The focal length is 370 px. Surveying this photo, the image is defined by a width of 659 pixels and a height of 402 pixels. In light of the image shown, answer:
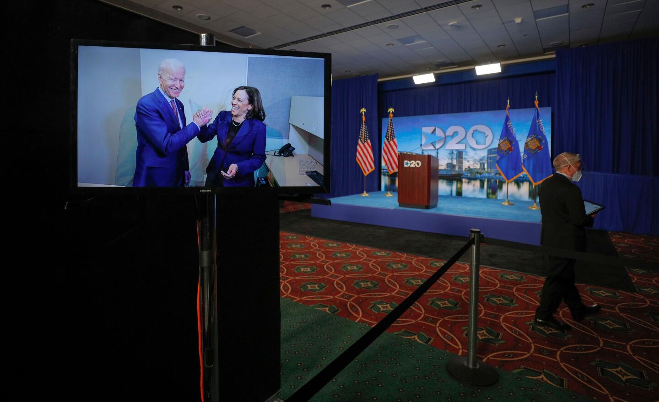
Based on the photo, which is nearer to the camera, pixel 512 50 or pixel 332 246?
pixel 332 246

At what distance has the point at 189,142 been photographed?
101 centimetres

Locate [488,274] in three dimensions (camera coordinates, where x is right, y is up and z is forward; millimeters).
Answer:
(1727, -798, 3988)

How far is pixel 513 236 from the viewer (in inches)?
212

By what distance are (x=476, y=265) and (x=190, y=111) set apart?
168cm

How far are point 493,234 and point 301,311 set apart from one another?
381cm

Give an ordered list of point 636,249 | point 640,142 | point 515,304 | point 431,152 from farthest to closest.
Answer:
point 431,152, point 640,142, point 636,249, point 515,304

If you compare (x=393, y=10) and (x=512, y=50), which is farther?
(x=512, y=50)

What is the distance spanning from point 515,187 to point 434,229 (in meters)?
3.46

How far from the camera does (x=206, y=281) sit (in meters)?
1.08

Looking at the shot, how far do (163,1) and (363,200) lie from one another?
5.10m

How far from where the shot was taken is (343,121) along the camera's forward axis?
10.8 m

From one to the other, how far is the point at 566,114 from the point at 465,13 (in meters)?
3.25

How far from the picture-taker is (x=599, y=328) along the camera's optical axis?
270 centimetres

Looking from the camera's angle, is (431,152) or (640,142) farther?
(431,152)

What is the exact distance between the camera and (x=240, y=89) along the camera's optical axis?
1.02 metres

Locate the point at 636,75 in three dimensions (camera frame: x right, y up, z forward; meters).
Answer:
(5.54, 2.26, 6.60)

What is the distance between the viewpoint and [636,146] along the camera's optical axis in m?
6.70

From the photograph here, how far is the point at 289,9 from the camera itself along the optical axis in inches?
220

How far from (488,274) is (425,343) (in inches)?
73.0

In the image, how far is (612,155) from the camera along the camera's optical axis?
270 inches

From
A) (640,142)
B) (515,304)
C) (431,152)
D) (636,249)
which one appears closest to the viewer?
(515,304)

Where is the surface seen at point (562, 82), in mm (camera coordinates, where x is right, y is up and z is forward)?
(4610, 2357, 7254)
